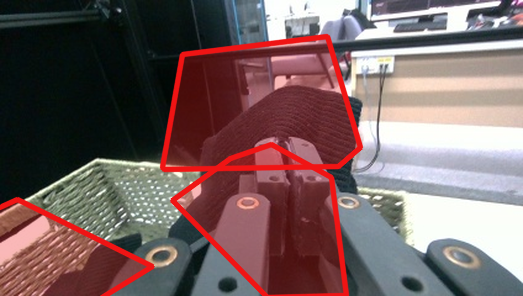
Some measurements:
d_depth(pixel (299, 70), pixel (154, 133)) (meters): 1.68
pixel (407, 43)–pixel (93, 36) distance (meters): 1.32
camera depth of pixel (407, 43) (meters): 0.94
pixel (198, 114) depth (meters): 1.49
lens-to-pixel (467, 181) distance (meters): 1.40
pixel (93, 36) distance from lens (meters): 1.21
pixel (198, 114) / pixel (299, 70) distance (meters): 2.09
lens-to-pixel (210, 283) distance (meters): 0.05
